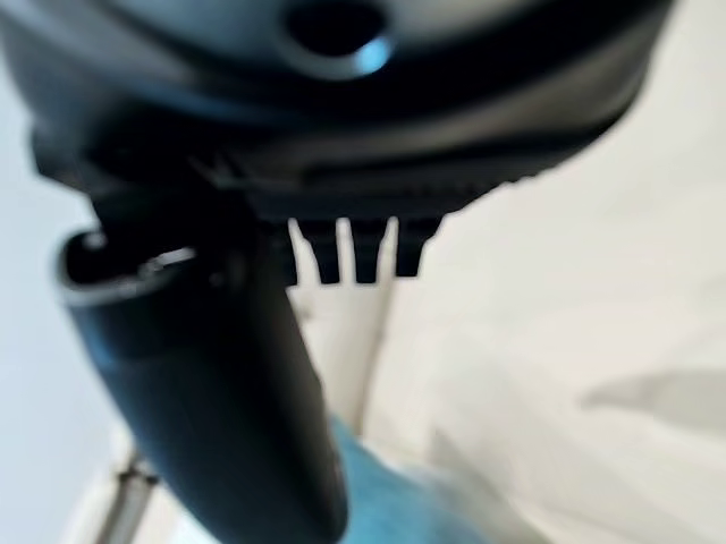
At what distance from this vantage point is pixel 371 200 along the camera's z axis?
0.065 meters

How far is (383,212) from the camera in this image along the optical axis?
0.236ft

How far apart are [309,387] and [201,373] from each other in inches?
1.15

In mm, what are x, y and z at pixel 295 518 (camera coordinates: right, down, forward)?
(-16, 58, 84)

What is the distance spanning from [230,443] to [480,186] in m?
0.068

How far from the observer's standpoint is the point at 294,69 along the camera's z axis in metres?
0.043

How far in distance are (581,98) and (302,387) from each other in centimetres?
7.3

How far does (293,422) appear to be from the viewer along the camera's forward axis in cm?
7.4

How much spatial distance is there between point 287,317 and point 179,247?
0.079ft

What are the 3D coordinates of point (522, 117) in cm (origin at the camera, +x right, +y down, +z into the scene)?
(2.3, -2.4, 5.0)

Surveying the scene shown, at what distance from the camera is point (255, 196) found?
6.1 cm

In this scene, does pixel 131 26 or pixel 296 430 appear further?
pixel 296 430

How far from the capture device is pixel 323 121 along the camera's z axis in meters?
0.046

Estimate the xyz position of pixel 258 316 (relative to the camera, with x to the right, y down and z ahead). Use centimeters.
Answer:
(-1.9, 0.6, 6.2)

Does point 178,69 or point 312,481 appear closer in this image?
point 178,69

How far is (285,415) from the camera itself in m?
0.072

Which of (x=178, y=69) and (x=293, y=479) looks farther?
(x=293, y=479)

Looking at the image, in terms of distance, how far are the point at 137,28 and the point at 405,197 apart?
0.045m

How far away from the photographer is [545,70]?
0.045 m

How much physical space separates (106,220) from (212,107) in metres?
0.028

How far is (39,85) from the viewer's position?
4.4 centimetres
